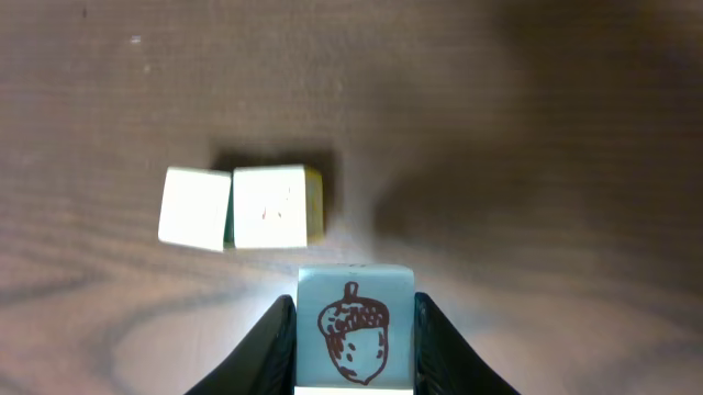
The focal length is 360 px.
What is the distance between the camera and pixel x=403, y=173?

about 16.5 cm

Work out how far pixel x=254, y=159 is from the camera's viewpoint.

about 17.7 cm

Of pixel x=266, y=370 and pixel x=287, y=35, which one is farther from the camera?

pixel x=287, y=35

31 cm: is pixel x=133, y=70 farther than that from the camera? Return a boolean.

false

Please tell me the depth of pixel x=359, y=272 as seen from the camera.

about 8.6 cm

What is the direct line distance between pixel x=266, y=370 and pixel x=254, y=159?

about 12.7 cm

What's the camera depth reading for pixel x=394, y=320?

about 8.3 cm

